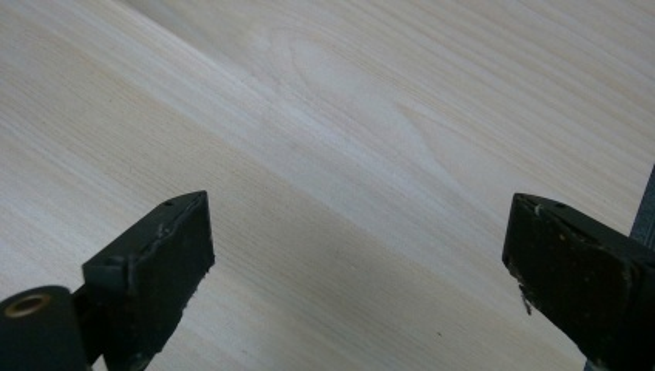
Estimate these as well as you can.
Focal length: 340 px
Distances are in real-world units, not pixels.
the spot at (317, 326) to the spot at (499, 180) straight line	0.122 m
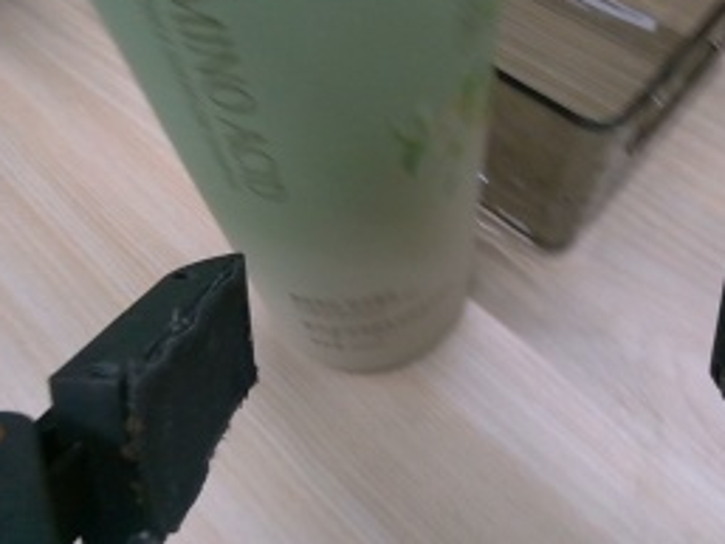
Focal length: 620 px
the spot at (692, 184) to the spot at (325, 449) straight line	0.184 m
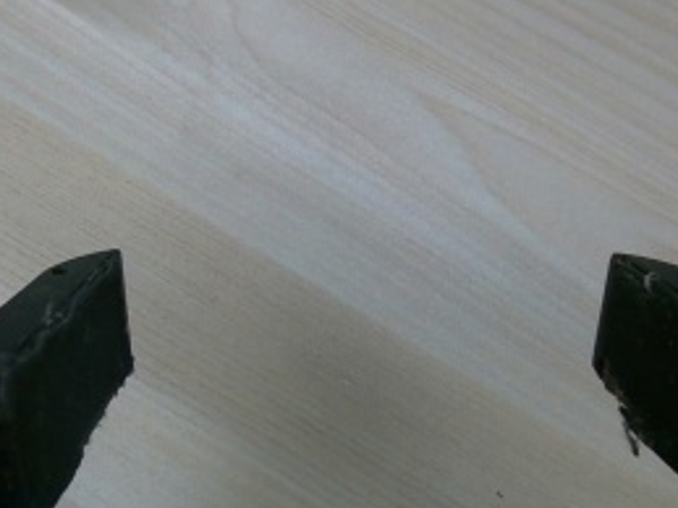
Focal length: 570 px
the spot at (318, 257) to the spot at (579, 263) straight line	0.080 m
